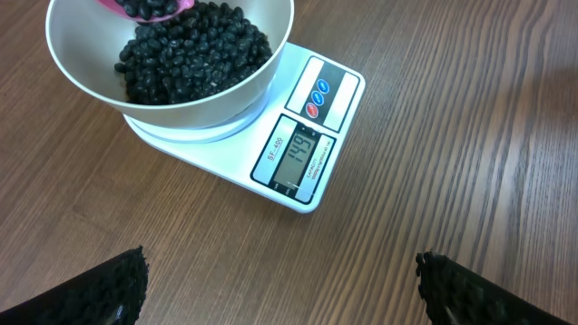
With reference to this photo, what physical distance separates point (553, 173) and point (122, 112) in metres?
0.378

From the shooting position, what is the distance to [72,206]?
0.256 metres

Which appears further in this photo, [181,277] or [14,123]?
[14,123]

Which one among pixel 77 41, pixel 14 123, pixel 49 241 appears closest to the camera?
pixel 77 41

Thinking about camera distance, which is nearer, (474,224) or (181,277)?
(181,277)

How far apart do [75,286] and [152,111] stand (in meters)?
0.127

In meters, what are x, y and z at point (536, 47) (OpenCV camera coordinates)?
(0.287, -0.133, 0.337)

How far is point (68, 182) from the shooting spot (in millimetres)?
263

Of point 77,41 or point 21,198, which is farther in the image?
point 21,198

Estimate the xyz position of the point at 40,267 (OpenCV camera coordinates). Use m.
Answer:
(-0.202, 0.085, 0.238)

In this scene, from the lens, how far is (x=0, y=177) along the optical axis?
262 mm

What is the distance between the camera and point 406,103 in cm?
30.4

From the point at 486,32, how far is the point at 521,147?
147 mm

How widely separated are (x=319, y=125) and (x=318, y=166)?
3.9 cm

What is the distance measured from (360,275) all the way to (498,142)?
0.196 metres

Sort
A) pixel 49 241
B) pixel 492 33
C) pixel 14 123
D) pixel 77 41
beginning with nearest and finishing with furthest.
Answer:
pixel 77 41, pixel 49 241, pixel 14 123, pixel 492 33

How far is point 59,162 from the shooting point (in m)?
0.269

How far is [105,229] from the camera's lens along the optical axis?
25.0 cm

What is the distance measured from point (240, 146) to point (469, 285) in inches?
8.11

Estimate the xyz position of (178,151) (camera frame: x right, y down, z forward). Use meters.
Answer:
(-0.095, -0.010, 0.254)

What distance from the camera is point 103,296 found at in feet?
0.246

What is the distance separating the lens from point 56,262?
24.0 cm

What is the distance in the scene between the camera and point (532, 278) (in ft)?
0.819
